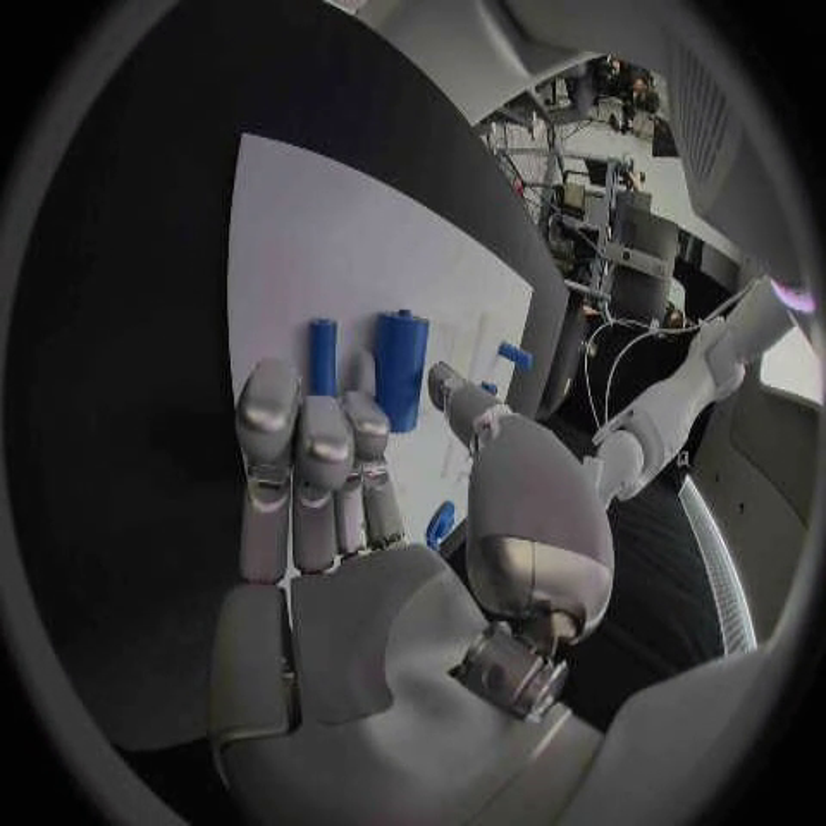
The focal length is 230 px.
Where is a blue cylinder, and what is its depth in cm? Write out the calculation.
Location: (400, 348)
Opposite edges: (375, 367), (423, 373)
Size in the image = sqrt((423 - 375)**2 + (373 - 367)**2) = 48 px
Physical size ~ 3.0 cm
Depth = focal length * physical size / size in the image = 230 * 3.0 / 48 = 14.4 cm
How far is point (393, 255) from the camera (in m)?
0.133
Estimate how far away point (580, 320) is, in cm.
119.4
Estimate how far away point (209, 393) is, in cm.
8.9
